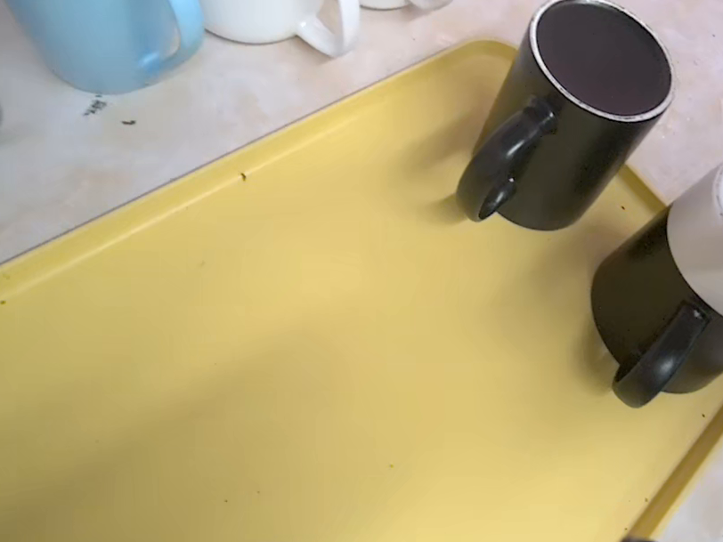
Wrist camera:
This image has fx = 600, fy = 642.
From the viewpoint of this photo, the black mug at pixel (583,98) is 28.0 cm away.
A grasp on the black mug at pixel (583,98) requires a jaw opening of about 7.4 cm.
